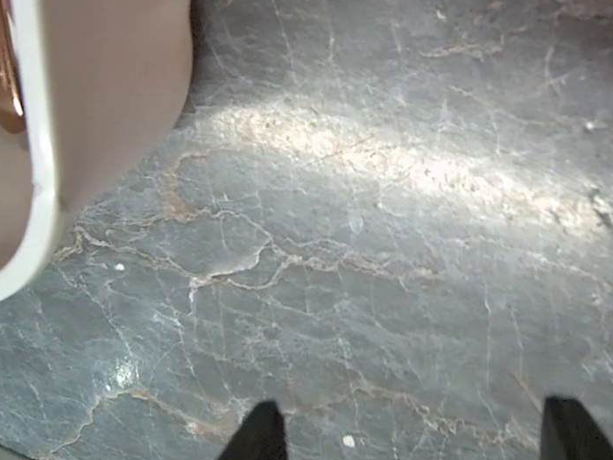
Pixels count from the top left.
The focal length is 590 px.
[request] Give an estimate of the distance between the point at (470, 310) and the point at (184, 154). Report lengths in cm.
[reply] ~10.2 centimetres
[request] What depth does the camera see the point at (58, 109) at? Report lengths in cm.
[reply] ~12.2 centimetres
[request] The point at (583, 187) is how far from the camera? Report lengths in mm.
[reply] ~146 millimetres
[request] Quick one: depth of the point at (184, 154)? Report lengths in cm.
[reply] ~20.1 centimetres
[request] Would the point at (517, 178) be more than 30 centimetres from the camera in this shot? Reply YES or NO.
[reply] NO
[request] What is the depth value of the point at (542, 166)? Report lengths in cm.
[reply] ~14.8 centimetres
